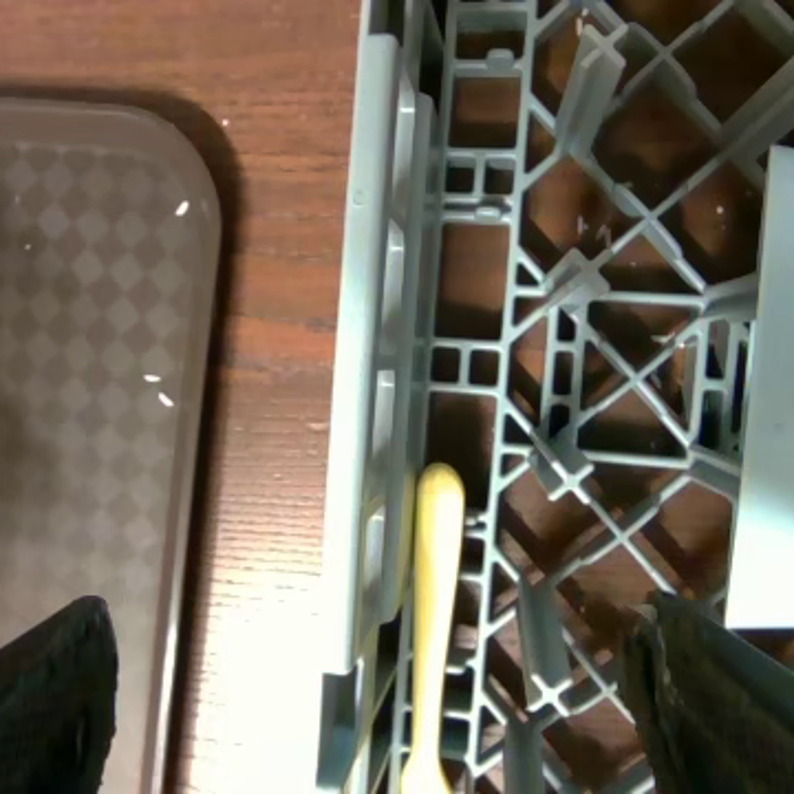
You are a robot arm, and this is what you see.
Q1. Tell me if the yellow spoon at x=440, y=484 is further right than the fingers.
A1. Yep

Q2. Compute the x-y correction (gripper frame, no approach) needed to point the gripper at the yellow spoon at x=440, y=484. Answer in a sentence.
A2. Aligning the claw with the yellow spoon at x=440, y=484 in the tool frame takes 26 mm right and 57 mm down.

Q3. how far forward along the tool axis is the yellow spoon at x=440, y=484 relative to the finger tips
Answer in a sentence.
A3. Only counting the approach direction, the yellow spoon at x=440, y=484 is forward of the fingertip plane by 136 mm.

